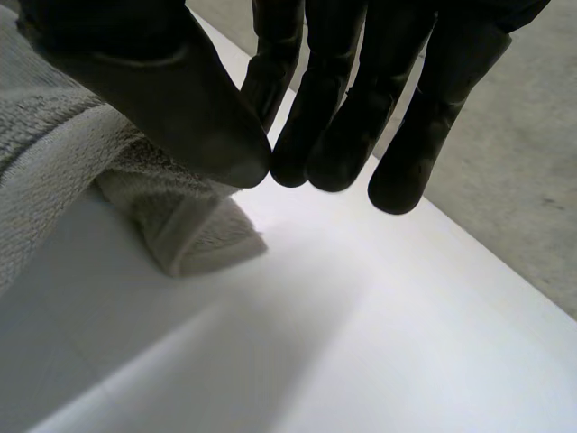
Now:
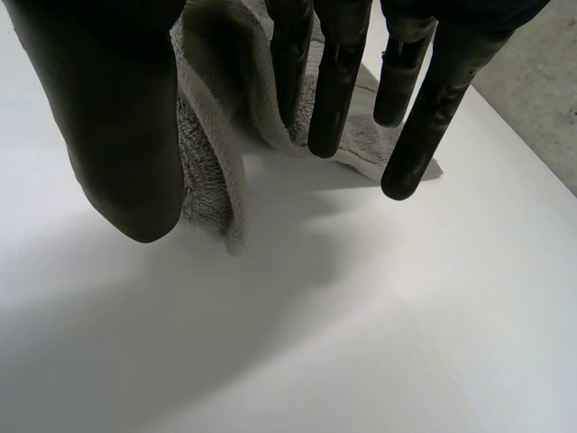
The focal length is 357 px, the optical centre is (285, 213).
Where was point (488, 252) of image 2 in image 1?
[331, 334]
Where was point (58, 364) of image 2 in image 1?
out of view
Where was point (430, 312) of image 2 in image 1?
out of view
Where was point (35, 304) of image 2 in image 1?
out of view
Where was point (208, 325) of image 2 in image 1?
out of view
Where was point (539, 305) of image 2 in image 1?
[399, 382]
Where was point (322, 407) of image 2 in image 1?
out of view
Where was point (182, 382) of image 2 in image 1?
out of view
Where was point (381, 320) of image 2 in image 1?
out of view
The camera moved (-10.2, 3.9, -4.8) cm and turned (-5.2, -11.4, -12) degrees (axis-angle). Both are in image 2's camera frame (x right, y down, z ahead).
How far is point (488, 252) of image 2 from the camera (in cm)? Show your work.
In image 1: (331, 334)
Lens distortion: small
With the camera's turn undone = (331, 334) rotated by (5.2, 11.4, 12) degrees = (380, 317)
Disparity in x = 380 - 488 = -108 px
Pixels from centre = 380 - 285 = 95 px
Depth = (focal length * move right - pixels from centre * move ahead) / disparity = (357 * (-10.2) - 95 * (-4.8)) / (-108) = (-3641.4 - (-456)) / (-108) = -3185.4 / (-108) = 29.5 cm
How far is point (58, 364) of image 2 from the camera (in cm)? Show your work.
In image 1: out of view, so can't triangulate
Estimated depth ≈ 12.0 cm
